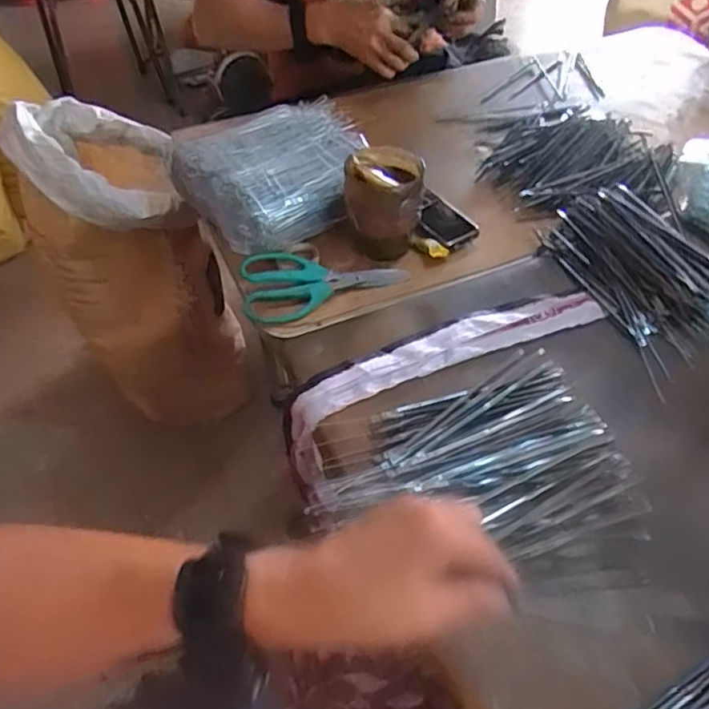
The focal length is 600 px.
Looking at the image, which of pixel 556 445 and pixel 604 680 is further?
pixel 556 445

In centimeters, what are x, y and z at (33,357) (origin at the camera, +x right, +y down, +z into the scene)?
(-78.0, 0.7, 148.9)

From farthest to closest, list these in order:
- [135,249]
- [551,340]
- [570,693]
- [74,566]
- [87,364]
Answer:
[87,364] → [135,249] → [551,340] → [570,693] → [74,566]

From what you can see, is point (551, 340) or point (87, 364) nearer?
point (551, 340)

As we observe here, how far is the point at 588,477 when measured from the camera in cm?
49.0

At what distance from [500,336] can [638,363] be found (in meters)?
0.14

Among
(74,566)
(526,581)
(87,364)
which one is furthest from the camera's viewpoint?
(87,364)

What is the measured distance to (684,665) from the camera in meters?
0.41

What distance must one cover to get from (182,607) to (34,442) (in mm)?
1198

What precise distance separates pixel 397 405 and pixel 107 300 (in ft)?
2.43

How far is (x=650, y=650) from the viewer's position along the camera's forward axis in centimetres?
41.5

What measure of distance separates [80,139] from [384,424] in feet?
2.94

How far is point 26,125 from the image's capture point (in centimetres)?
95.6

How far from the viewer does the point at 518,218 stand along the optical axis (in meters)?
0.77

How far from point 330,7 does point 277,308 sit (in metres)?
0.58

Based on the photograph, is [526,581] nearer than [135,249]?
Yes

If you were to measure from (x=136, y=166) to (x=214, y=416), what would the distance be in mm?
546

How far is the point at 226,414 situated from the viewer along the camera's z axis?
134.8 centimetres

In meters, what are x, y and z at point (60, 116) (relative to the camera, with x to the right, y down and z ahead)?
(-0.534, -0.433, 1.100)

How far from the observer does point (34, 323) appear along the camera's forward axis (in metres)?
1.51

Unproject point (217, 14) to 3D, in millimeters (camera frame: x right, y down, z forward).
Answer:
(-230, -572, 1008)

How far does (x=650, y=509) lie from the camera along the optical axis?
478 mm

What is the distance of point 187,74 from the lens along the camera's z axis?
2.24 metres
